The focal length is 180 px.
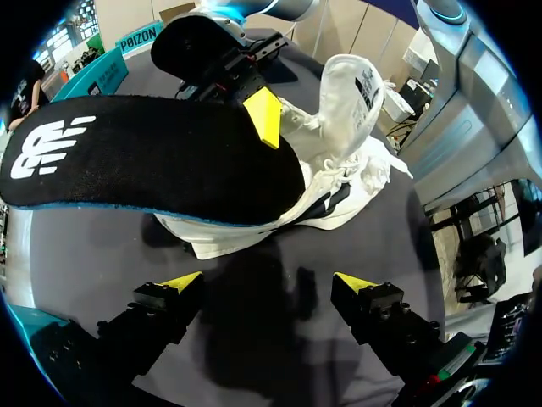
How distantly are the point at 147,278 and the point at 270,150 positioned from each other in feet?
0.66

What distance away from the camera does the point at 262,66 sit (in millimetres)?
133

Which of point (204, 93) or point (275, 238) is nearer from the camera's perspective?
point (204, 93)

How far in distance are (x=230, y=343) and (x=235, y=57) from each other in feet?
0.94

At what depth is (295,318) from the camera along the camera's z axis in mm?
171

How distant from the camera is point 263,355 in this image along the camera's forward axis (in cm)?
15.0

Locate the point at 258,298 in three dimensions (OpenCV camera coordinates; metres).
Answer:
(-0.012, 0.098, 0.176)

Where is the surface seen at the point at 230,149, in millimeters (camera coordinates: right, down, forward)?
(-21, -31, 91)

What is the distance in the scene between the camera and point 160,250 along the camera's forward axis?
0.18 meters

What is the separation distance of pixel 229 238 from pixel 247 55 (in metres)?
0.18

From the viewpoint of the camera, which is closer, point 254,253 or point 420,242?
point 254,253

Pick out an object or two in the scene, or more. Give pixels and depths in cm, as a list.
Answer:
- insole (144, 161): 5.9 cm

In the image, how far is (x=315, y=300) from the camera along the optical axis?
0.18m

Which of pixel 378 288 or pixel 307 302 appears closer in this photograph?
pixel 378 288

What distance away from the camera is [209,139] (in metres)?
0.08

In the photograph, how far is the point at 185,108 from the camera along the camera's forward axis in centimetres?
7.3

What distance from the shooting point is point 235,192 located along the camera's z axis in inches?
3.66
